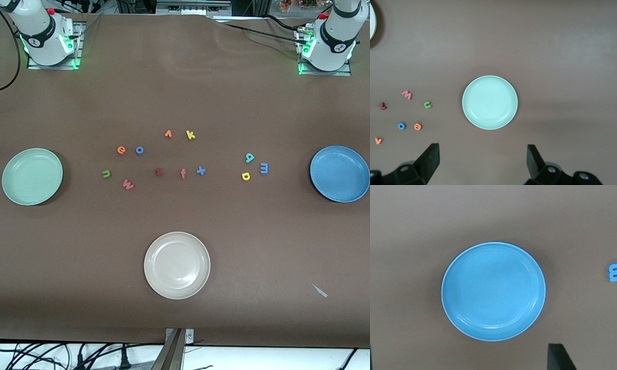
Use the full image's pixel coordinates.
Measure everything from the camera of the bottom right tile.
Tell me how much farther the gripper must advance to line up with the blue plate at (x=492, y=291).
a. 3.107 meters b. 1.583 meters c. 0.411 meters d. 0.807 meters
c
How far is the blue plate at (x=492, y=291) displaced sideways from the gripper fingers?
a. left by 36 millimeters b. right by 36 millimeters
b
